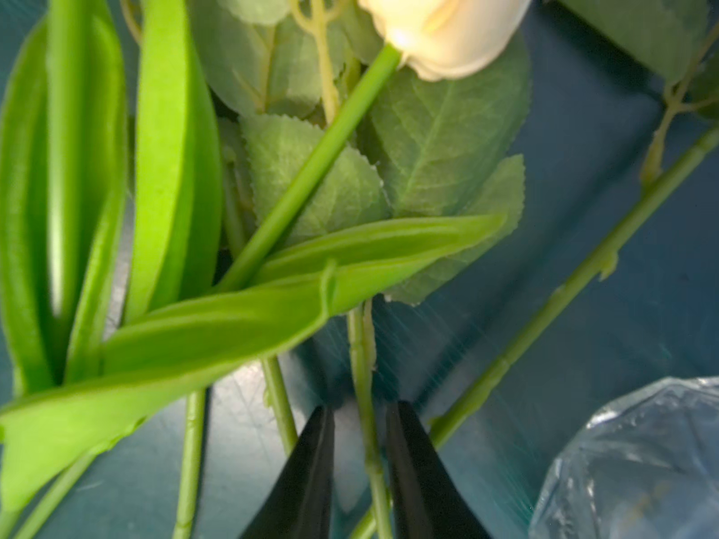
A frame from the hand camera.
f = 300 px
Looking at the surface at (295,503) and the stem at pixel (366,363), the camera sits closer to the surface at (295,503).
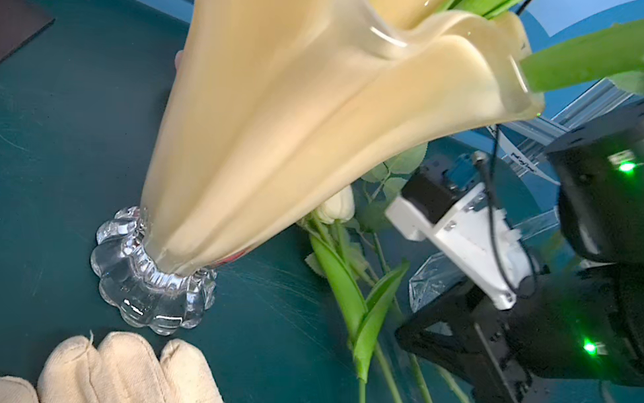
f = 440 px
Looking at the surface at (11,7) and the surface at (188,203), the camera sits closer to the surface at (188,203).
